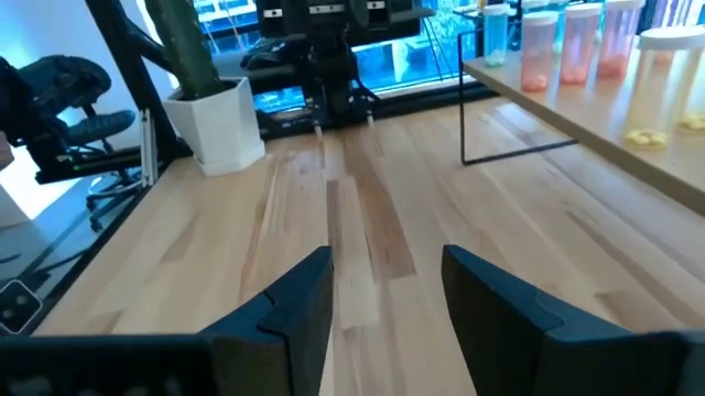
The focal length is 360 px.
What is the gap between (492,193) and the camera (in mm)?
444

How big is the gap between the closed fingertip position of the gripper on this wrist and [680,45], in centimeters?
18.2

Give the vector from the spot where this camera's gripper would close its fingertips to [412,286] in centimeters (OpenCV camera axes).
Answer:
(3.9, 6.4, 22.7)

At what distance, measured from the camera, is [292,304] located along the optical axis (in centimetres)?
6.8

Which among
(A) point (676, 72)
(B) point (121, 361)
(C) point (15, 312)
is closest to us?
(B) point (121, 361)

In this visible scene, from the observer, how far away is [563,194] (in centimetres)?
42.0

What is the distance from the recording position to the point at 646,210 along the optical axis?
0.371m

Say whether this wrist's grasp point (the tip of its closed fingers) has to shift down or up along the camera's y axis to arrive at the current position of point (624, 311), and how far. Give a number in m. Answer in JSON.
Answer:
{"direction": "down", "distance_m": 0.070}

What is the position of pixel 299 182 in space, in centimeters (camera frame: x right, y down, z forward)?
(-9.5, -2.7, 55.6)

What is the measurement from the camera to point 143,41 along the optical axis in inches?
24.38

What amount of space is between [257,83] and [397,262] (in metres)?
0.844

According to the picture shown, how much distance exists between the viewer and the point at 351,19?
20.75 inches

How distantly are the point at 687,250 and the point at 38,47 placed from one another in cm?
356.3

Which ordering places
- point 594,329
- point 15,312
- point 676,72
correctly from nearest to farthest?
1. point 594,329
2. point 676,72
3. point 15,312

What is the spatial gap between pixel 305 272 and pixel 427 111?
2.253 feet

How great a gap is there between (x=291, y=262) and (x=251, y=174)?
0.860ft

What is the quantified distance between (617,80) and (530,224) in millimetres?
157

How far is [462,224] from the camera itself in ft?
1.316

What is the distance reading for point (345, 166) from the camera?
574 mm

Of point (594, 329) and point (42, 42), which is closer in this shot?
point (594, 329)

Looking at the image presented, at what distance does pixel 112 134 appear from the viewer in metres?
2.246

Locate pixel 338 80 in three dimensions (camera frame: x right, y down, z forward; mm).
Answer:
(-42, -232, 696)

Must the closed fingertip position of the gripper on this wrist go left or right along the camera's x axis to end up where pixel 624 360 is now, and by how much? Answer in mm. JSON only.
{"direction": "right", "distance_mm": 21}

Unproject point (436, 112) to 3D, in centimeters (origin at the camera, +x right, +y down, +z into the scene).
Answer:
(15.3, -17.3, 71.3)

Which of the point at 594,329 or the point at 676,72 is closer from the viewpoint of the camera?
the point at 594,329

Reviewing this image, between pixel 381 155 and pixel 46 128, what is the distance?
65.3 cm

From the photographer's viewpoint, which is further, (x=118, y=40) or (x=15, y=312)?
(x=118, y=40)
